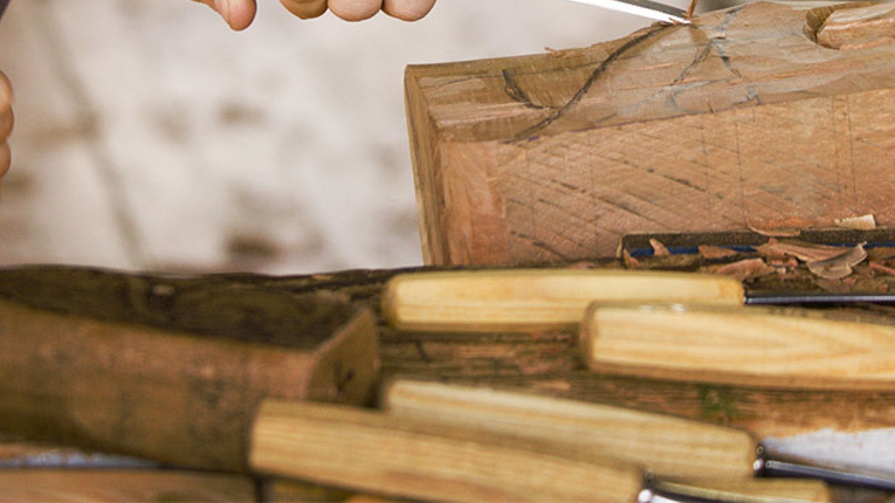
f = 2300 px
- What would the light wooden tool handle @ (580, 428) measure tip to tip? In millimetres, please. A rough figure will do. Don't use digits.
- one hundred forty-three millimetres
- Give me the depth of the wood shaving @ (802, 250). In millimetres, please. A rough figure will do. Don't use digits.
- one thousand thirteen millimetres
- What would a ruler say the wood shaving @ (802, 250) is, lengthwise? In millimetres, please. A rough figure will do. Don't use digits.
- forty-six millimetres
